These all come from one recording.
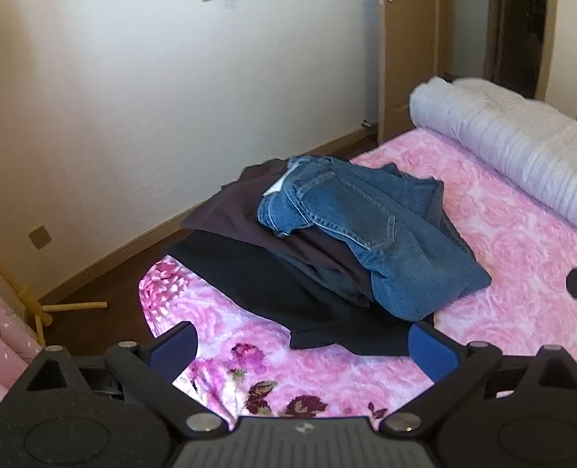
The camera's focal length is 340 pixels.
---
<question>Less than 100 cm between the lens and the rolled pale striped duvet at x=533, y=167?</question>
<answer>yes</answer>
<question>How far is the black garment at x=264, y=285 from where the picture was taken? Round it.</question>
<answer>Roughly 55 cm.</answer>
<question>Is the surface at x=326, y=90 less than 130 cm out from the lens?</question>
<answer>no</answer>
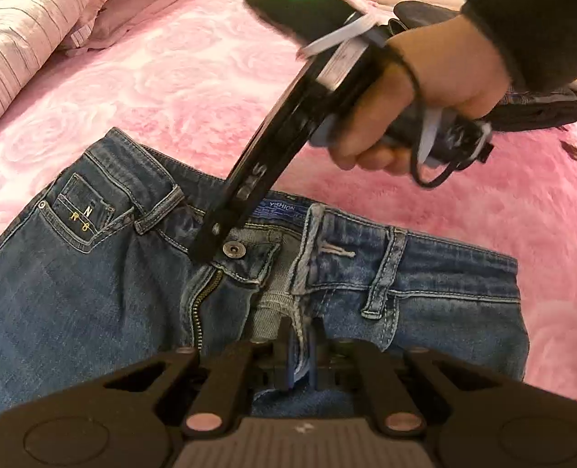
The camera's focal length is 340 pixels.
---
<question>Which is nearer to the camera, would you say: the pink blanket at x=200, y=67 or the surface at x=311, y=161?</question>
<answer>The surface at x=311, y=161 sits closer.</answer>
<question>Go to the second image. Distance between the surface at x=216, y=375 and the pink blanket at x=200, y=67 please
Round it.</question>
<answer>They're about 39 cm apart.</answer>
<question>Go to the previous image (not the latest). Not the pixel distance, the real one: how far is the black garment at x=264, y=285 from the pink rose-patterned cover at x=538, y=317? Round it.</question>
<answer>~51 cm</answer>
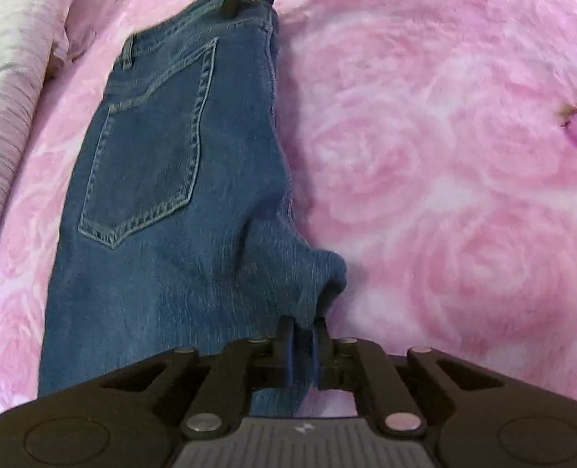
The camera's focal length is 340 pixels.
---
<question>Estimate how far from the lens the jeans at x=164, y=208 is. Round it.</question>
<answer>Its depth is about 20 cm.</answer>
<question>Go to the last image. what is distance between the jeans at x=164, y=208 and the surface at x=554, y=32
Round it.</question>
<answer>Looks like 35 cm.</answer>
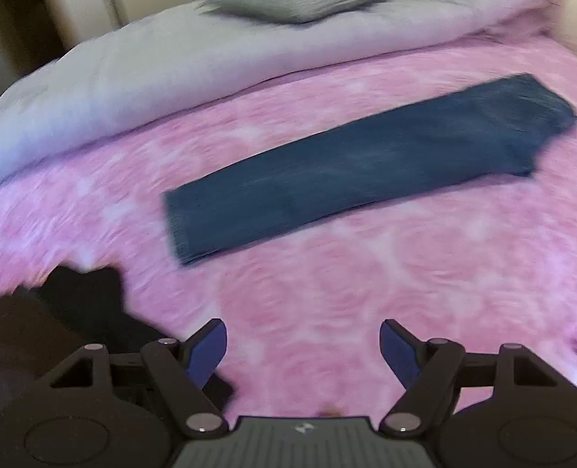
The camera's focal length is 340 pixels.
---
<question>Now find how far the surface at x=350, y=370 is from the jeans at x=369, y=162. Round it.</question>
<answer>That's roughly 33 cm.</answer>
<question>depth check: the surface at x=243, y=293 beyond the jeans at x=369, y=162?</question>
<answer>no</answer>
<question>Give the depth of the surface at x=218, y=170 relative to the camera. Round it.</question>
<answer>Approximately 57 cm.</answer>
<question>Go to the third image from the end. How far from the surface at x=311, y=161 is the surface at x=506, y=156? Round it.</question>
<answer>roughly 21 cm</answer>
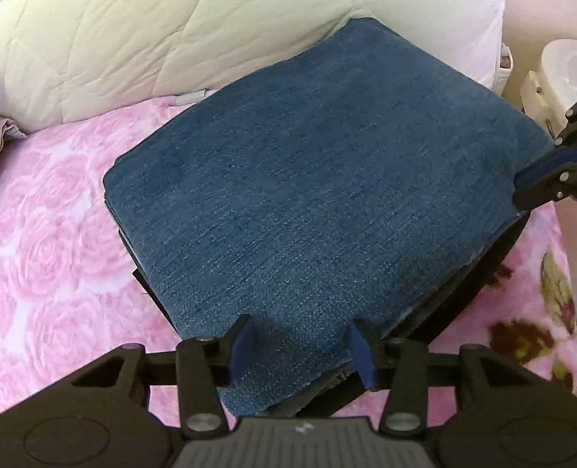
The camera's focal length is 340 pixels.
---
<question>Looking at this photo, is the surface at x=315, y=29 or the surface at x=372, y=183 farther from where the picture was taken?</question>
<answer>Looks like the surface at x=315, y=29.</answer>
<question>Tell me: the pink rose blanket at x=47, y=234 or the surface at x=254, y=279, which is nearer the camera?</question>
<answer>The nearer one is the surface at x=254, y=279.</answer>
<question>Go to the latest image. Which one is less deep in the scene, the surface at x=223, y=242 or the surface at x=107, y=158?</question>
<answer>The surface at x=223, y=242 is nearer.</answer>
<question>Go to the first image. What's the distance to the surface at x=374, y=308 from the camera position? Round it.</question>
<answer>Estimated at 50 cm.</answer>
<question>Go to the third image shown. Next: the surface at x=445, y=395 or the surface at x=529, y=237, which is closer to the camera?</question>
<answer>The surface at x=445, y=395 is nearer the lens.</answer>
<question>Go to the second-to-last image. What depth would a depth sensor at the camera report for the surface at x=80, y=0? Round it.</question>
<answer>About 124 cm.</answer>
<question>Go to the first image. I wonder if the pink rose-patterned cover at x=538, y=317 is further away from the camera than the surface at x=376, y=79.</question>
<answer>no</answer>
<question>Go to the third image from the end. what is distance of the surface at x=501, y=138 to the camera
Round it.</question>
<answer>That's 17 cm.</answer>
